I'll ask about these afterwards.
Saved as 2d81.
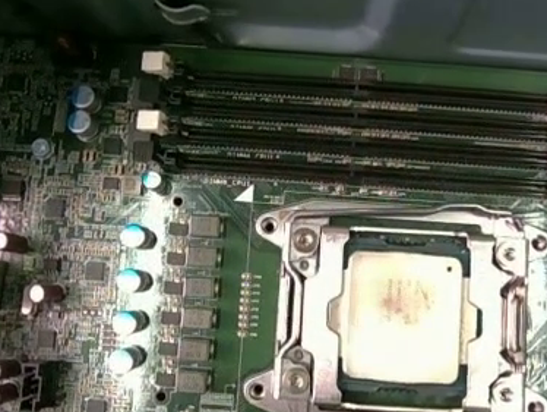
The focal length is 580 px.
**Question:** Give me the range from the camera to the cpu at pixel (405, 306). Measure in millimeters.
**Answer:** 188mm

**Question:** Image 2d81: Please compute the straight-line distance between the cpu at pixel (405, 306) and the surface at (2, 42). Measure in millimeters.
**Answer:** 171mm

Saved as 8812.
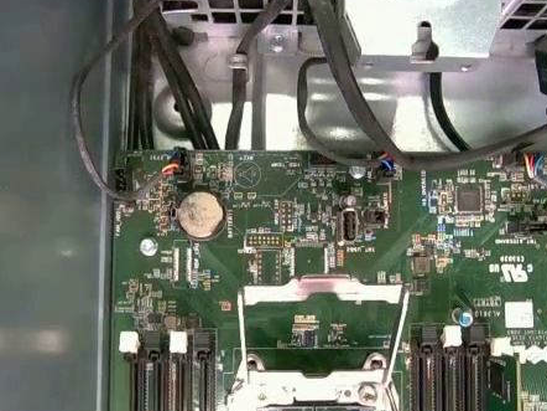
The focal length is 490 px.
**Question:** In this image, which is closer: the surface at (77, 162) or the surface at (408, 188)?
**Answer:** the surface at (77, 162)

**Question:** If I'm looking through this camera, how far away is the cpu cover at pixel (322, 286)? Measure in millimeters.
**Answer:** 215mm

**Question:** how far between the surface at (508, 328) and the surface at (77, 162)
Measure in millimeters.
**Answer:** 197mm

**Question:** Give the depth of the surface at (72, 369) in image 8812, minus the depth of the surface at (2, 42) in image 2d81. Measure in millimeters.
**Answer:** -31mm

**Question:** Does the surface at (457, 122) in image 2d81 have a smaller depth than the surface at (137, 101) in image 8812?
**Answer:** yep

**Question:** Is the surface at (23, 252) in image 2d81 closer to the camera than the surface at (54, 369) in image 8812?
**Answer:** nope

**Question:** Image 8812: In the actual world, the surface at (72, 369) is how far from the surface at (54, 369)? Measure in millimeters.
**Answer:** 16mm

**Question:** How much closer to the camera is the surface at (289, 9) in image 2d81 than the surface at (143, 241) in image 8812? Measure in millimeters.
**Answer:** 30mm

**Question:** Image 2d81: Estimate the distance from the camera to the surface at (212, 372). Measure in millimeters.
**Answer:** 195mm

